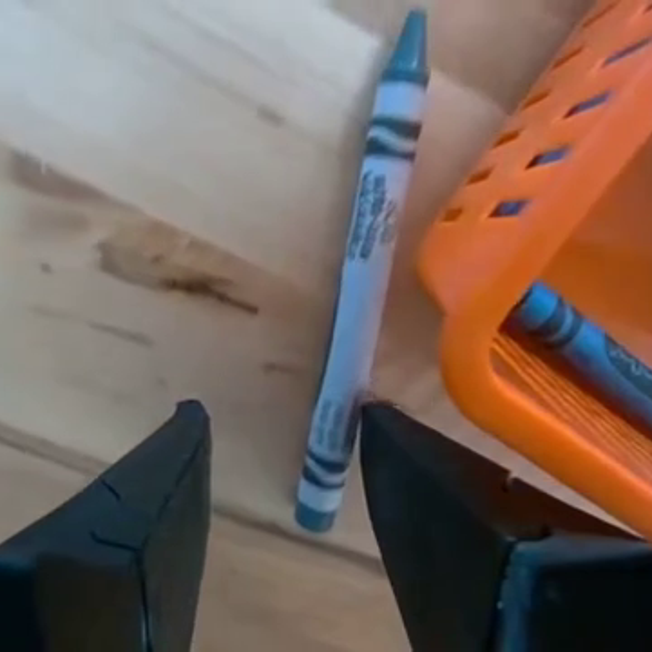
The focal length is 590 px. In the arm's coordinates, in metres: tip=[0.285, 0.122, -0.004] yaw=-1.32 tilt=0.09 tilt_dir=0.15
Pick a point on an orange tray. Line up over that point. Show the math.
Orange tray: pixel (591, 254)
Going straight down, the gripper lands at: (294, 411)
Offset right in the image ≈ 0.054 m
Offset up in the image ≈ 0.030 m
Image right, in the arm's axes = (cos(yaw), sin(yaw)) = (cos(-1.32), sin(-1.32)) = (0.248, -0.969)
Image up, in the arm's axes = (-sin(yaw), cos(yaw)) = (0.969, 0.248)
Move = offset right * image right + offset up * image up = 0.054 * (0.248, -0.969) + 0.030 * (0.969, 0.248) = (0.042, -0.045) m
Target = tip + move = (0.285, 0.122) + (0.042, -0.045) = (0.327, 0.077) m
Distance to move = sqrt(0.042^2 + (-0.045)^2) = 0.062 m
Lined up before the move (within 0.02 m)? 0.062 >= 0.02, so no
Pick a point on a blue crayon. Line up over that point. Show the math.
Blue crayon: pixel (361, 288)
Going straight down, the gripper lands at: (294, 411)
Offset right in the image ≈ 0.012 m
Offset up in the image ≈ 0.025 m
Image right, in the arm's axes = (cos(yaw), sin(yaw)) = (cos(-1.32), sin(-1.32)) = (0.248, -0.969)
Image up, in the arm's axes = (-sin(yaw), cos(yaw)) = (0.969, 0.248)
Move = offset right * image right + offset up * image up = 0.012 * (0.248, -0.969) + 0.025 * (0.969, 0.248) = (0.027, -0.005) m
Target = tip + move = (0.285, 0.122) + (0.027, -0.005) = (0.312, 0.117) m
Distance to move = sqrt(0.027^2 + (-0.005)^2) = 0.027 m
Lined up before the move (within 0.02 m)? 0.027 >= 0.02, so no
